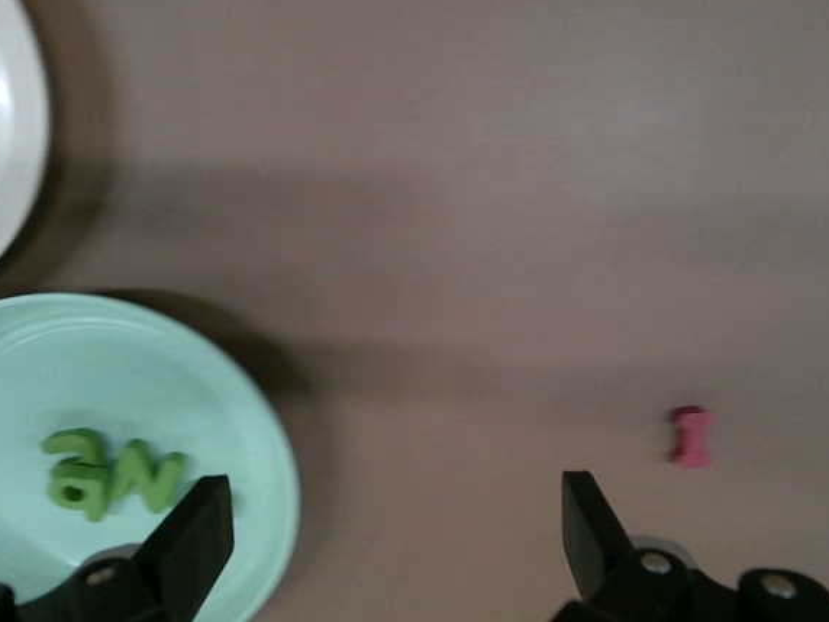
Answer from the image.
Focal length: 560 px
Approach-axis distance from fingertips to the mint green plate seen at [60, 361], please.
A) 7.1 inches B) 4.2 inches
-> B
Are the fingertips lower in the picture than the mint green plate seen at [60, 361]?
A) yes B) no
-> A
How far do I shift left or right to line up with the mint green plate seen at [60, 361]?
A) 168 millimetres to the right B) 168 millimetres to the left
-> B
